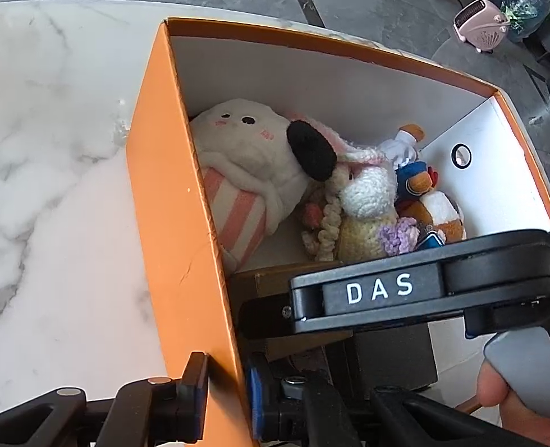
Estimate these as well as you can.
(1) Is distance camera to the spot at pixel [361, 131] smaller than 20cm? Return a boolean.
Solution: False
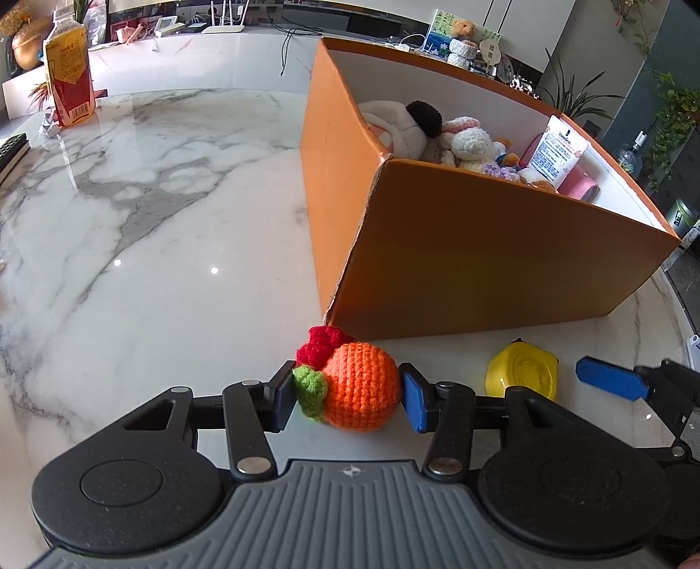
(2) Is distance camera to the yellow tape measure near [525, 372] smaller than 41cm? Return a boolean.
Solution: True
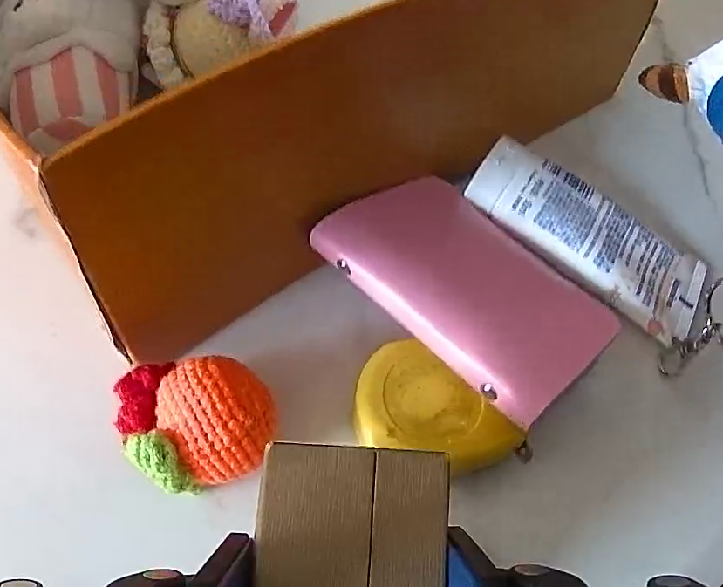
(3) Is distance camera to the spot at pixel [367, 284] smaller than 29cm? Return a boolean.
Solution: True
